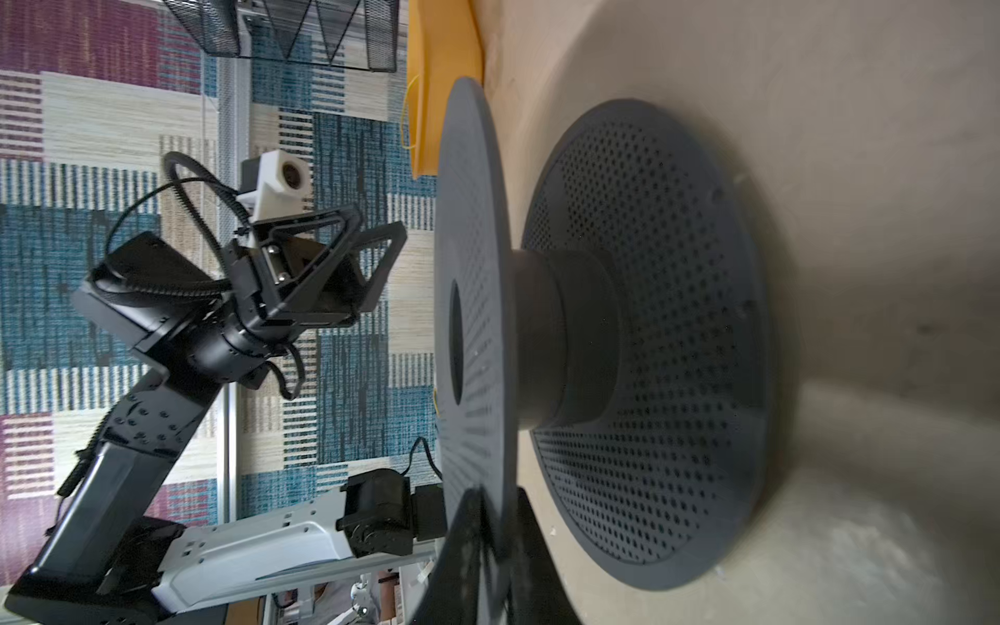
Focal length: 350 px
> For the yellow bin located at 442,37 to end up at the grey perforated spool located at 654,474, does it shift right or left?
right
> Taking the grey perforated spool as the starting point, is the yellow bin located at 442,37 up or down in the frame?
up
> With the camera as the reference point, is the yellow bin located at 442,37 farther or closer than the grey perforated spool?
farther
